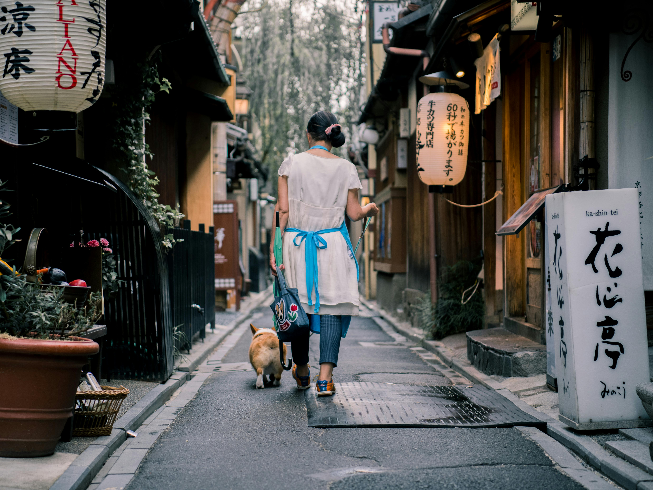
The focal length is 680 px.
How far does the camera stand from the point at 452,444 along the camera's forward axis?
452cm

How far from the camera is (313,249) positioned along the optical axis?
19.9 ft

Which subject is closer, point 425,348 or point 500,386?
point 500,386

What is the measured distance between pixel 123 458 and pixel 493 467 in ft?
7.61

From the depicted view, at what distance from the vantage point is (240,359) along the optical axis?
9.32m

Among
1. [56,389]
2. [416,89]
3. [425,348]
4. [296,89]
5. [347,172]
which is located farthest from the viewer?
[296,89]

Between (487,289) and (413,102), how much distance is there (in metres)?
5.86

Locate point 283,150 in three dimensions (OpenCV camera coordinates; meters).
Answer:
(-1.68, -3.67, 26.42)

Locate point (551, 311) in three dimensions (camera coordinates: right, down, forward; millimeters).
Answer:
(1759, 522, 5367)

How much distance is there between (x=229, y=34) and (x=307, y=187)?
42.9 feet

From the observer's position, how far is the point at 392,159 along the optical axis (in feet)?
60.2

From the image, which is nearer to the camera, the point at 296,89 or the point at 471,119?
the point at 471,119

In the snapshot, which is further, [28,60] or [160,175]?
[160,175]

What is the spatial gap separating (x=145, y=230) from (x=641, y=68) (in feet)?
15.9

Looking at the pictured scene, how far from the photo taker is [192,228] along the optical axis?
13.6 m

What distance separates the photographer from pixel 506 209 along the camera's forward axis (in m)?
9.90

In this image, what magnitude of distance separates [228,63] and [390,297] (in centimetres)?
802

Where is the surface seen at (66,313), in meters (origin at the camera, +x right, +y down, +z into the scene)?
(-1.64, 0.43, 4.27)

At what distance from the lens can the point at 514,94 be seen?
9611 mm

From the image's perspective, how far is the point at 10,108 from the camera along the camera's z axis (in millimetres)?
5785

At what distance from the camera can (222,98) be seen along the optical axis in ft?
42.8

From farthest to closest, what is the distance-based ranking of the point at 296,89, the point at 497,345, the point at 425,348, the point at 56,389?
the point at 296,89, the point at 425,348, the point at 497,345, the point at 56,389

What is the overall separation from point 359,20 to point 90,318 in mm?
20223
